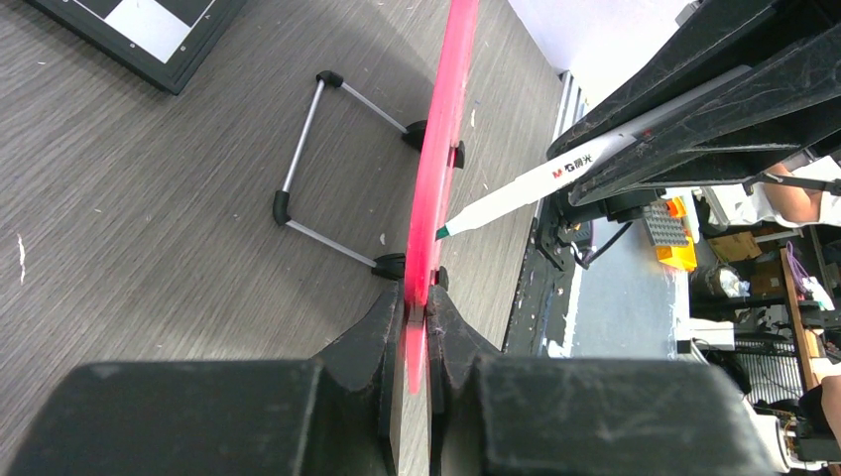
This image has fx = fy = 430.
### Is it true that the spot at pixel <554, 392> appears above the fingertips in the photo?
No.

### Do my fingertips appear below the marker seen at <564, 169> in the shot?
Yes.

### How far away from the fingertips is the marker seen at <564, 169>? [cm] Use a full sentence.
The marker seen at <564, 169> lies roughly 6.7 centimetres from the fingertips.

